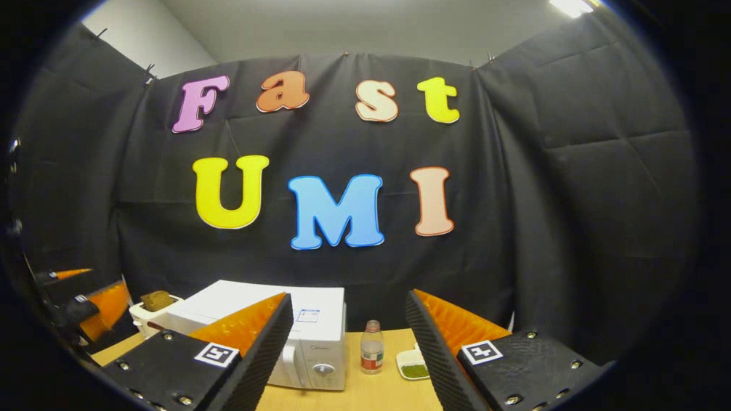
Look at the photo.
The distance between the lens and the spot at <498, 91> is 83.4 cm.
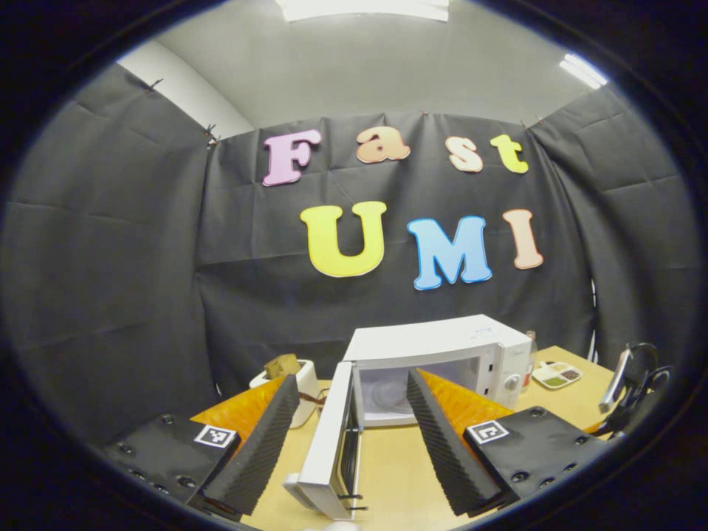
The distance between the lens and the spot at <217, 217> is 89.0 cm.
